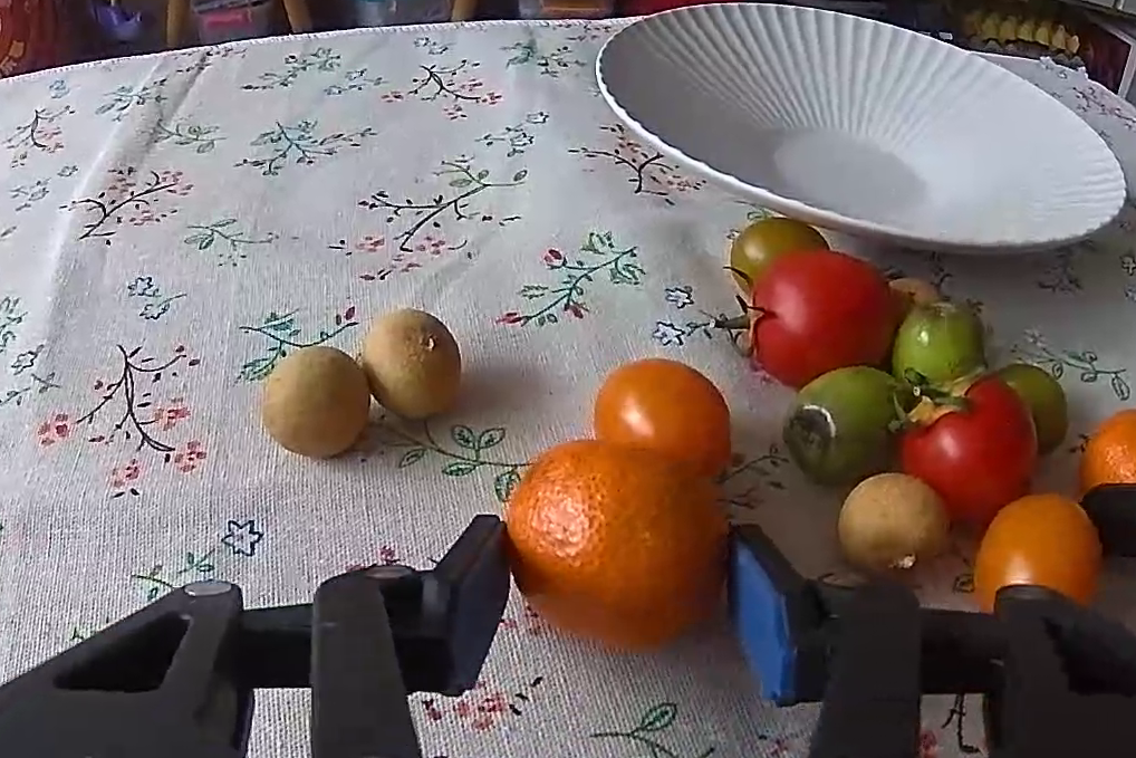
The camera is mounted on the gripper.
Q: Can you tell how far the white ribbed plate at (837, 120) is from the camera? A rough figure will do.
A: 35 centimeters.
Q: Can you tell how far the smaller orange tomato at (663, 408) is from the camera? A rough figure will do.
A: 18 centimeters.
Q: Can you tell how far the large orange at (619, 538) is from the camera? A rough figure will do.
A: 14 centimeters.
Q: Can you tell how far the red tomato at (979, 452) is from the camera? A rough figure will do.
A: 18 centimeters.
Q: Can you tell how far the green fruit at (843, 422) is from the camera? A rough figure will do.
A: 19 centimeters.
